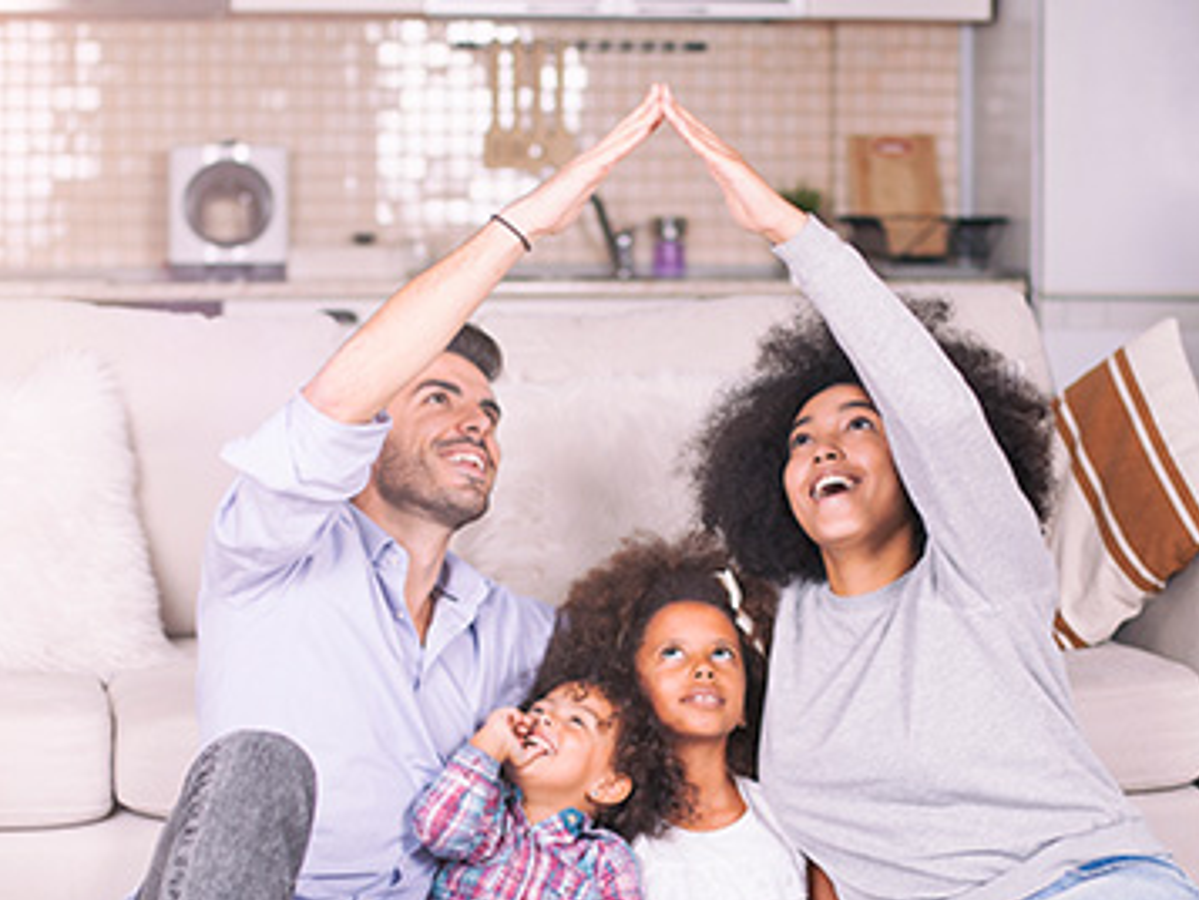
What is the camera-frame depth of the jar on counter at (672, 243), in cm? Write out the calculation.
Edges: (669, 216), (669, 279)
Actual size across the view ≈ 16.7 cm
Size in the image = 279 − 216 = 63 px
Focal length ≈ 2140 px
Depth = focal length × actual size ÷ size in the image = 2140 × 16.7 ÷ 63 = 567.3 cm
